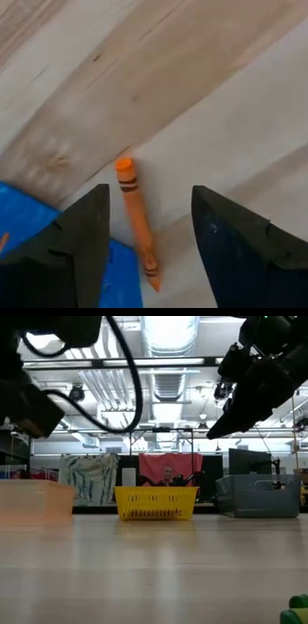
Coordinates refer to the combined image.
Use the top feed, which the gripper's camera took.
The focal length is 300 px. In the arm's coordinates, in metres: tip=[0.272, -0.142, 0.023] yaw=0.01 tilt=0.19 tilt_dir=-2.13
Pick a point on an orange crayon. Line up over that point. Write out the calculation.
Orange crayon: at (136, 221)
Going straight down, the gripper lands at: (154, 155)
Offset right in the image: about -0.007 m
Offset up in the image: about -0.037 m
Image right, in the arm's axes = (cos(yaw), sin(yaw)) = (cos(0.01), sin(0.01)) = (1.000, 0.010)
Image up, in the arm's axes = (-sin(yaw), cos(yaw)) = (-0.010, 1.000)
Move = offset right * image right + offset up * image up = -0.007 * (1.000, 0.010) + (-0.037) * (-0.010, 1.000) = (-0.007, -0.037) m
Goal = tip + move = (0.272, -0.142) + (-0.007, -0.037) = (0.265, -0.179) m
Length of the move = sqrt((-0.007)^2 + (-0.037)^2) = 0.038 m
Lined up before the move (within 0.02 m)? 0.038 >= 0.02, so no
